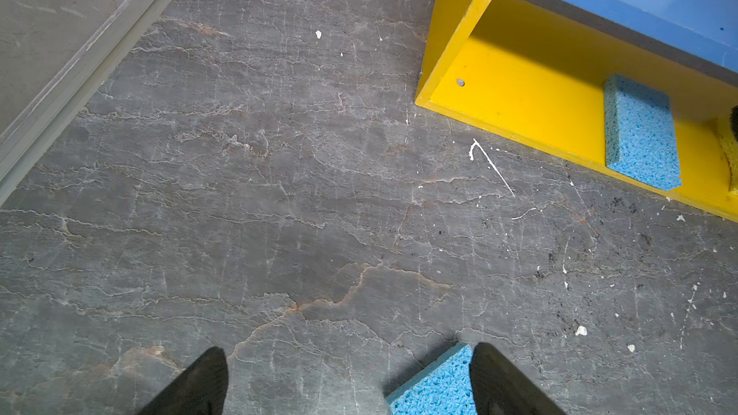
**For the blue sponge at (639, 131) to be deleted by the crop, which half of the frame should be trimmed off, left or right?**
right

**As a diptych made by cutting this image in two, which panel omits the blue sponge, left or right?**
left

